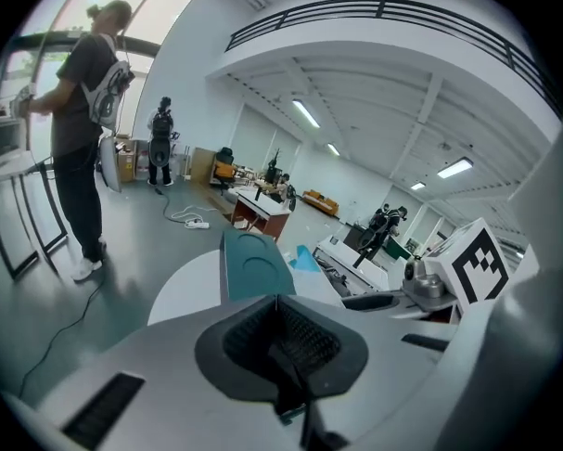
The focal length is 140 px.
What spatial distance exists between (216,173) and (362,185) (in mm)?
5298

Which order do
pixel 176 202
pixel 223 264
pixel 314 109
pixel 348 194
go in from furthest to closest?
pixel 348 194 → pixel 314 109 → pixel 176 202 → pixel 223 264

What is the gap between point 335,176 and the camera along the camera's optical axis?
562.4 cm

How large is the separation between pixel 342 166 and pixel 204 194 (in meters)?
5.30

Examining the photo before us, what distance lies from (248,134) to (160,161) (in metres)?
3.05

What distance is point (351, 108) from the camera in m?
2.29

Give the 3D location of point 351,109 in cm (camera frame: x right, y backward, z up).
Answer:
(150.9, -237.2, 247.5)

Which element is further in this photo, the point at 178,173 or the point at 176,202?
the point at 178,173

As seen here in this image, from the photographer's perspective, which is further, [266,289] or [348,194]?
[348,194]

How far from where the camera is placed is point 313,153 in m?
5.78

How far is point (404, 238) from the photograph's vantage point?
4.84m

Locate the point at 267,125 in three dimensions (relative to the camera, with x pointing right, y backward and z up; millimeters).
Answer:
(-456, -4310, 3478)

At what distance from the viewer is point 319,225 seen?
4428 millimetres

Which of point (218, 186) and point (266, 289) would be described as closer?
point (266, 289)

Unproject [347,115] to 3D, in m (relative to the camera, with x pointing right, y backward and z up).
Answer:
(1.558, -2.664, 2.571)

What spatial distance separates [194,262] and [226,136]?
14.127 feet

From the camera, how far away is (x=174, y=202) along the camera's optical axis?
1.82 meters

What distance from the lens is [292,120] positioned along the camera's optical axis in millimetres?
4563

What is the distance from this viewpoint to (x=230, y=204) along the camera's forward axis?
3.07 meters

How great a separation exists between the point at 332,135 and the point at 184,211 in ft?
16.06

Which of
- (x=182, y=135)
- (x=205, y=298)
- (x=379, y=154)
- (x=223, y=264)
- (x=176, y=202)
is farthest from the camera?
(x=379, y=154)

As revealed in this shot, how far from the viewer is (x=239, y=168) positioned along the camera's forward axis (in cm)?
441.9

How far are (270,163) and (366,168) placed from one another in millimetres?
3829
